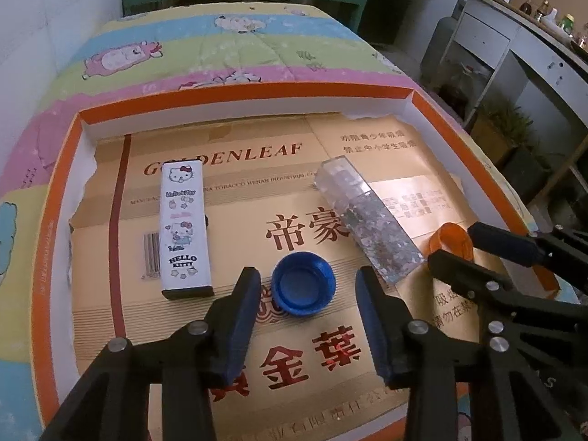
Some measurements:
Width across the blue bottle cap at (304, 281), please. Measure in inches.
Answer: 1.2 in
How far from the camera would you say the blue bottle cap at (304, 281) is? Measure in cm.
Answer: 13.3 cm
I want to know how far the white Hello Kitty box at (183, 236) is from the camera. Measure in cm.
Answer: 12.4 cm
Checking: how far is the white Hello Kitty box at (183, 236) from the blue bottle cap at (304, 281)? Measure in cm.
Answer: 6.3 cm
